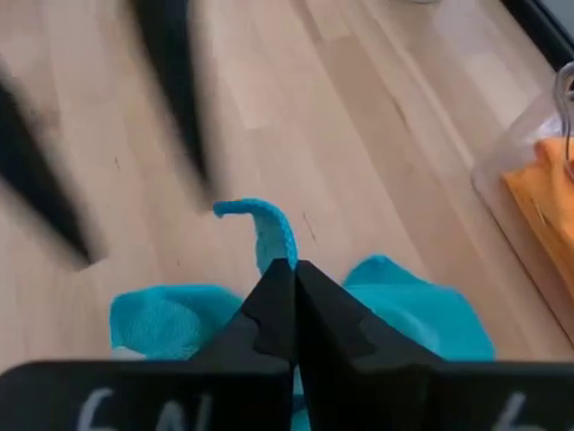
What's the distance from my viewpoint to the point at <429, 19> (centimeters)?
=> 42.3 cm
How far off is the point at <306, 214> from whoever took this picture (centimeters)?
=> 30.7 cm
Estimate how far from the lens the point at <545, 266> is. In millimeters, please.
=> 322 mm
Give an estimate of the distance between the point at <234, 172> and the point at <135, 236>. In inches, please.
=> 3.6 in
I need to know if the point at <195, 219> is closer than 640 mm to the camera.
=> Yep
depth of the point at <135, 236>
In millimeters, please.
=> 276 mm
